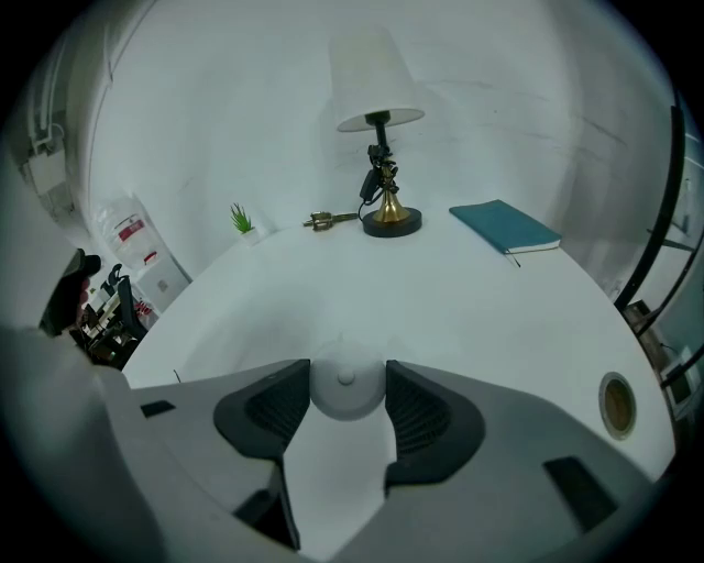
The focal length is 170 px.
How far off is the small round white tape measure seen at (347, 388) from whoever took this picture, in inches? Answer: 4.0
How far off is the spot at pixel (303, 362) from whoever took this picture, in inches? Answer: 4.1
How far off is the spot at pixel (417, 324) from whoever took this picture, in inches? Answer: 6.4
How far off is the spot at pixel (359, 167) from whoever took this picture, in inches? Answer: 15.0
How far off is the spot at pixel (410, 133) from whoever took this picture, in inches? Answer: 12.0
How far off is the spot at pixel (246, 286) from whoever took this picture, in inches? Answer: 11.8
